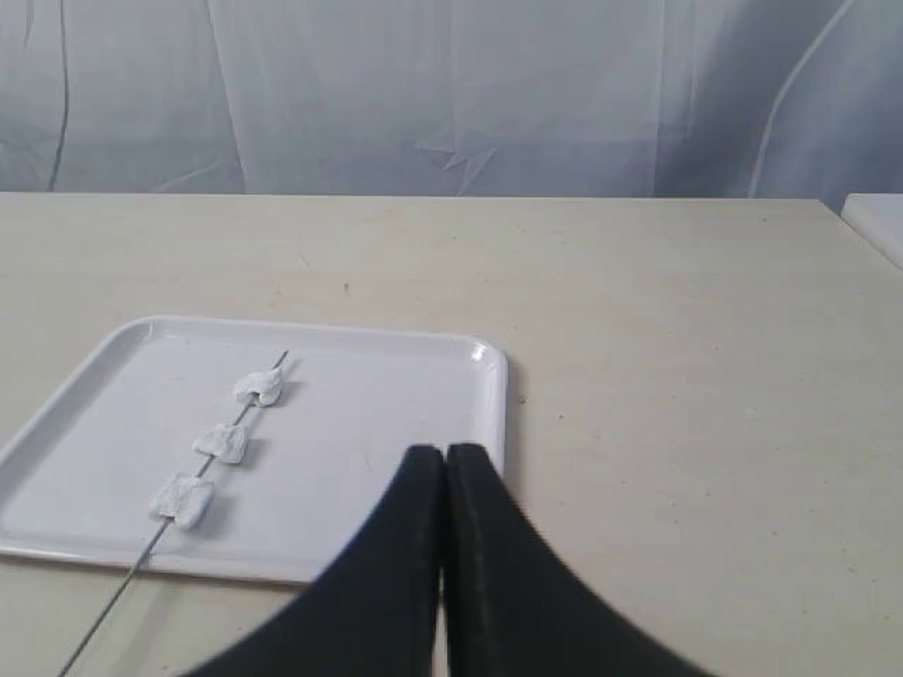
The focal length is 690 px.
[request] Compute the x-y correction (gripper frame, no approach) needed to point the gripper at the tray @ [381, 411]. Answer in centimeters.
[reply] Left by 3.7cm, down by 12.8cm.
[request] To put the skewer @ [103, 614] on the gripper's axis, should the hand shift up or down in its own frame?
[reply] Down.
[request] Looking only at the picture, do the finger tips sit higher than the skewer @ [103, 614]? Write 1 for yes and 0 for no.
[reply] 1.
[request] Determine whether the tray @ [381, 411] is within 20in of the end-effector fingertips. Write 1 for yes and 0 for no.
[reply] 1
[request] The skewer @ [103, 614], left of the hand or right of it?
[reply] Left.
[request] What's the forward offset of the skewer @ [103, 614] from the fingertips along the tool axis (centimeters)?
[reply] 13.5cm.
